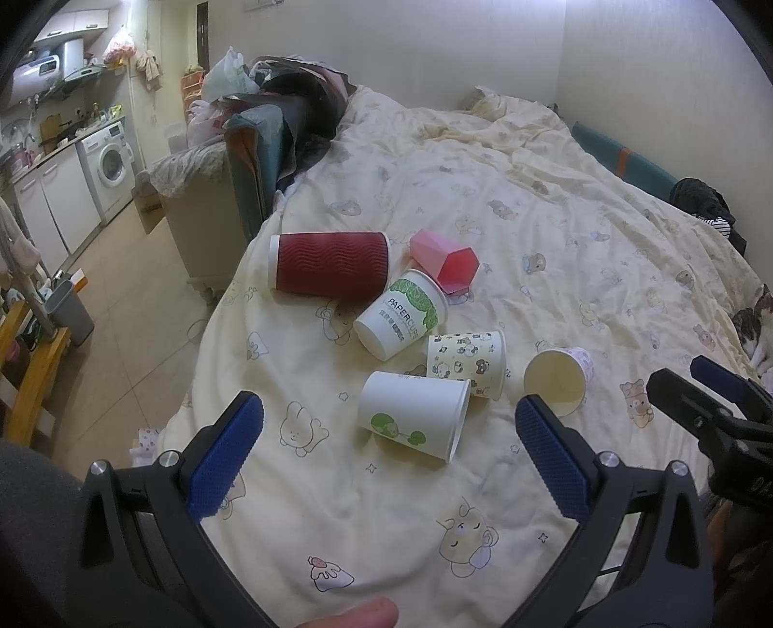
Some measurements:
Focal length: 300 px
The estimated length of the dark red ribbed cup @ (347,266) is 0.127 meters.
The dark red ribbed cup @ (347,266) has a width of 0.070 meters.
